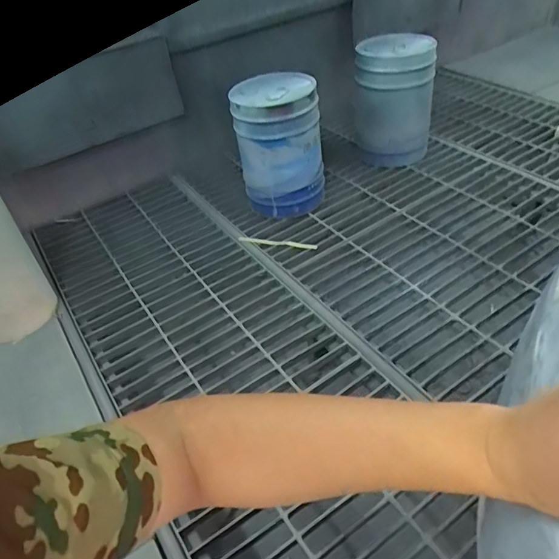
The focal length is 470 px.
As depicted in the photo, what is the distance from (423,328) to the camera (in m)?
1.14

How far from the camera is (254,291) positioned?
4.263 feet

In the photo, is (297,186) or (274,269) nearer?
(274,269)

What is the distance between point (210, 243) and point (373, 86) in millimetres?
702

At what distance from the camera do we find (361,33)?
78.76 inches

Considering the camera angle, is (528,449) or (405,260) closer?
(528,449)

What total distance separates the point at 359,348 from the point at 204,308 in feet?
1.42

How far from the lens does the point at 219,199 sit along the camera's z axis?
1.67 m

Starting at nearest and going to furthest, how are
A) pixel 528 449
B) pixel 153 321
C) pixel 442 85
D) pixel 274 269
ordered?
pixel 528 449
pixel 153 321
pixel 274 269
pixel 442 85

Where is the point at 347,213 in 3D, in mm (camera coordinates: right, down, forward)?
(217, -210, 1489)

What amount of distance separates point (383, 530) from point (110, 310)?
872 mm

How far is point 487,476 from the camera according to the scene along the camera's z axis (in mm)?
281

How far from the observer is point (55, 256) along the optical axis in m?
1.53

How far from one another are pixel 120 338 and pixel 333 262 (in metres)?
0.62

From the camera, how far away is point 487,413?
29.9 centimetres

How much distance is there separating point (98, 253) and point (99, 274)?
161 millimetres

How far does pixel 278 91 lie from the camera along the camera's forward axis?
4.502ft

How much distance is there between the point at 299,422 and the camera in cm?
33.3

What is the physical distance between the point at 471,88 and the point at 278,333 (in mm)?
1610

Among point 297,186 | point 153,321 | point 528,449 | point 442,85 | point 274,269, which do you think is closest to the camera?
point 528,449

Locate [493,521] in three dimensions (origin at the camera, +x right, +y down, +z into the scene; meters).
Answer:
(0.172, 0.194, 0.375)

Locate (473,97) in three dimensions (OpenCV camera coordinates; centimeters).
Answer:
(82.9, -77.7, 200.0)

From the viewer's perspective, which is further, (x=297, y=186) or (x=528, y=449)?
(x=297, y=186)
